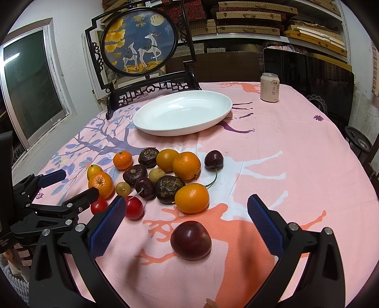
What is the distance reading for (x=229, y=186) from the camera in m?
0.194

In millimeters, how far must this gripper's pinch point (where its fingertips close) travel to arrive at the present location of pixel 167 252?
76

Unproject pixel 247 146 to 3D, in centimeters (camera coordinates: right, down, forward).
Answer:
(11.0, -1.5, 25.1)

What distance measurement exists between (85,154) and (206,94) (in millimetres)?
403

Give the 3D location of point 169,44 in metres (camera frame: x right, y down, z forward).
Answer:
(-0.071, -0.432, 0.447)

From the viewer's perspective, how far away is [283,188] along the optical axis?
6.62 inches

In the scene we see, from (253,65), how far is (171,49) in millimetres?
829

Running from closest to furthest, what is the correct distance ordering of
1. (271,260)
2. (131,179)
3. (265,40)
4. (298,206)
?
(271,260) < (298,206) < (131,179) < (265,40)

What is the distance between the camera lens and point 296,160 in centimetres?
19.8

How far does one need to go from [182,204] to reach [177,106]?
0.351 meters

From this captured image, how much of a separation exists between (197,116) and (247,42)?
3.717 feet

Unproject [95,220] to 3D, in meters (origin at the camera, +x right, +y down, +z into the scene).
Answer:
(-0.057, 0.041, 0.070)

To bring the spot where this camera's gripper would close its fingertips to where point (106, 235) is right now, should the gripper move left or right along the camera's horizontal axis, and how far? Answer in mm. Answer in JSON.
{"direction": "left", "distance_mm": 52}

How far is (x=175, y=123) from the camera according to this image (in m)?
0.352

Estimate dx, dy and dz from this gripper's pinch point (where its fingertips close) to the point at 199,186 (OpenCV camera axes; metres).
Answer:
(0.013, 0.000, 0.039)

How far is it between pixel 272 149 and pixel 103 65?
64.9cm

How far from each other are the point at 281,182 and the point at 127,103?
0.614m

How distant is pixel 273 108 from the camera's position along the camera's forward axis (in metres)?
0.357

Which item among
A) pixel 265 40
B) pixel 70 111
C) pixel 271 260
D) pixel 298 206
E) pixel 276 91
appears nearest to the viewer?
pixel 271 260

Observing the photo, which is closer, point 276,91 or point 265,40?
point 276,91

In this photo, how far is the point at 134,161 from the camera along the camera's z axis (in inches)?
10.73

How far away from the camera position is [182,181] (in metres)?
0.201

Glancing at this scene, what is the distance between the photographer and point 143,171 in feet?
0.735

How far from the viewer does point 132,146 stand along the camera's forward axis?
0.316 metres

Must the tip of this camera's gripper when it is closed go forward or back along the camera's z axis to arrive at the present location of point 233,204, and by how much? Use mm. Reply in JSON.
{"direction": "forward", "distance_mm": 42}

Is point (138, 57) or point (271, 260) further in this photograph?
point (138, 57)

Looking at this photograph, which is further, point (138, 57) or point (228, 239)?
point (138, 57)
